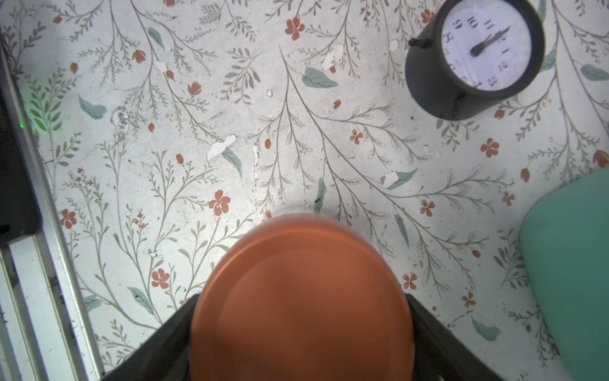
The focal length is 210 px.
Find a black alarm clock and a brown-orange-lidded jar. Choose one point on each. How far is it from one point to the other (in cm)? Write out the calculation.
Black alarm clock: at (474, 59), depth ≈ 17.1 cm
Brown-orange-lidded jar: at (301, 296), depth ≈ 7.0 cm
Offset across the image ≈ 19.0 cm
Depth offset = 17.1 − 7.0 = 10.1 cm
Total distance = √(offset across the image² + depth offset²) = √(19.0² + 10.1²) = 21.5 cm
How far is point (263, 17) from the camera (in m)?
0.198
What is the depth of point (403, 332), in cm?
7.2
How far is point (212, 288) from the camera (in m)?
0.069
